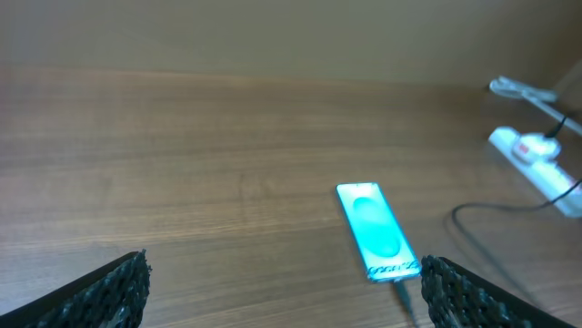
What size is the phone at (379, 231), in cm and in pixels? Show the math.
True size ≈ 14.4 cm
Opposite edges: (362, 183), (397, 280)
Size in pixels = √((397 - 362)² + (280 - 183)²) = 103 px
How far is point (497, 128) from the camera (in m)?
0.61
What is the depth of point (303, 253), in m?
0.35
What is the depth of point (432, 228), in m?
0.41
